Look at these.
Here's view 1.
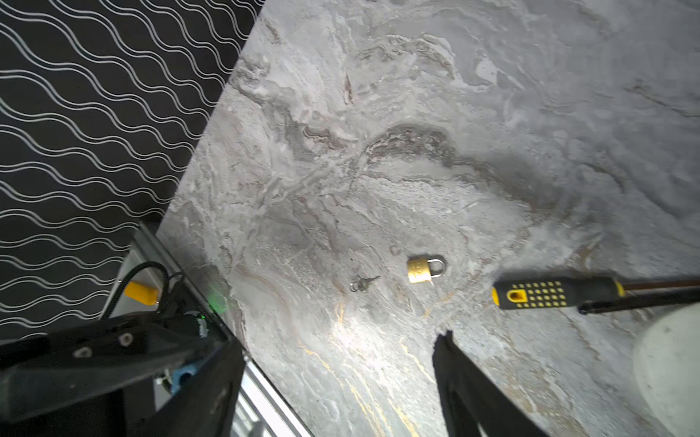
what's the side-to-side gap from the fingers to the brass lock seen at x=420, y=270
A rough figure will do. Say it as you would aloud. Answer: ten centimetres to the right
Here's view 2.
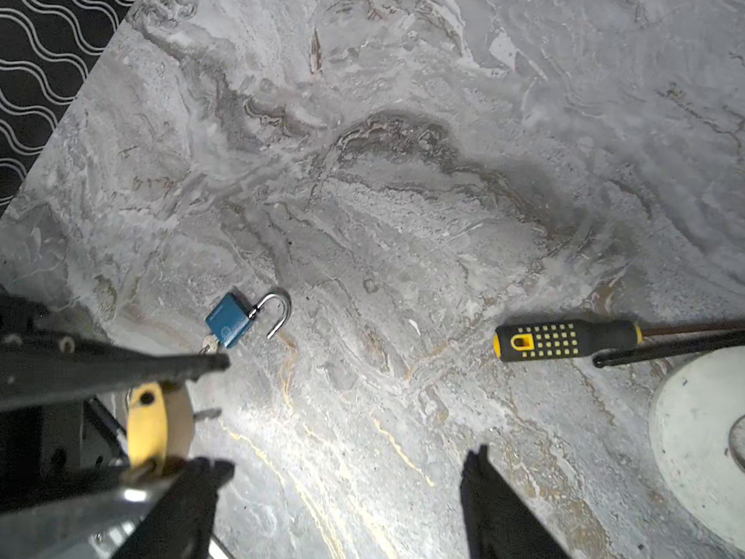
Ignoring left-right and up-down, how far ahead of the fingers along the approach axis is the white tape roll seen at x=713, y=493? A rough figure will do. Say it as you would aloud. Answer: ten centimetres
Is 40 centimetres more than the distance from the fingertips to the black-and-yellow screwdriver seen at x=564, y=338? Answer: yes
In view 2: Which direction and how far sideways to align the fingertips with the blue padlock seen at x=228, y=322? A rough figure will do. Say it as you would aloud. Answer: ten centimetres to the left
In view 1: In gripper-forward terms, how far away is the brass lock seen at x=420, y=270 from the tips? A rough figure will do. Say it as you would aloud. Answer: sixteen centimetres
